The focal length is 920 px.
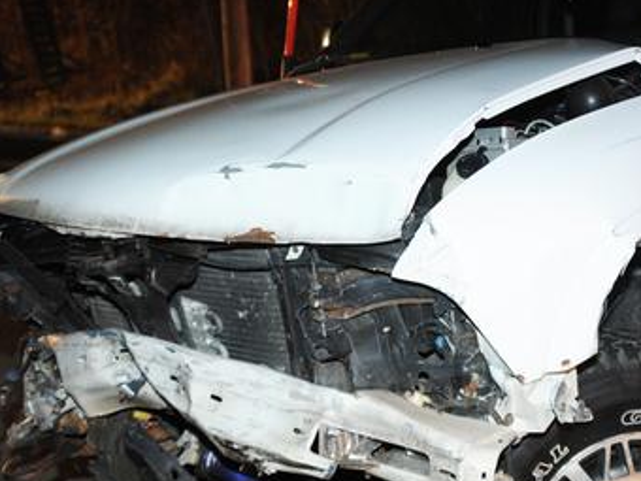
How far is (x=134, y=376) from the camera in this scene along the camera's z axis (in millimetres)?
2293

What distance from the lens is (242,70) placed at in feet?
29.1

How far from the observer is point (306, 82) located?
3273 mm

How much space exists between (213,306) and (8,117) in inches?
533

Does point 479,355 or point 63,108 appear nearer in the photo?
point 479,355

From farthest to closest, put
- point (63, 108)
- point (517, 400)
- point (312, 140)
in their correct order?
point (63, 108) > point (312, 140) > point (517, 400)

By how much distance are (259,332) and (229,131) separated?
26.6 inches

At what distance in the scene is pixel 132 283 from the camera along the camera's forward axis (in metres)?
2.33

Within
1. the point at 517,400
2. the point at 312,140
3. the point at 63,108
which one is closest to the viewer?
the point at 517,400

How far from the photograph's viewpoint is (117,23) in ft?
53.4

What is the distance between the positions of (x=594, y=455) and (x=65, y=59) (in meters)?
16.0

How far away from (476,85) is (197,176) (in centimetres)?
77

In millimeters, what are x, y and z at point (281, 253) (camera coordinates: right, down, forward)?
(-88, 31, 2145)

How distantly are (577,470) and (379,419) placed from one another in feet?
1.66

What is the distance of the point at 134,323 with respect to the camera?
2385mm

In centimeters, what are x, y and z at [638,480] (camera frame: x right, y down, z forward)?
(76, 57, 215)

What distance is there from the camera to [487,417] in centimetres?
196

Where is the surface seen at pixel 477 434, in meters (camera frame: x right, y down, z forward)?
(0.32, 0.40, 1.88)

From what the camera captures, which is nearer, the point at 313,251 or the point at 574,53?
the point at 313,251

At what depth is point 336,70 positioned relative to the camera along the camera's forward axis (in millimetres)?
3465

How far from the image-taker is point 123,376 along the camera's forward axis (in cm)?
230

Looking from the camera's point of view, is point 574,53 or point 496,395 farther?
point 574,53

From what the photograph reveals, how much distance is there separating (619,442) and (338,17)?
1179cm
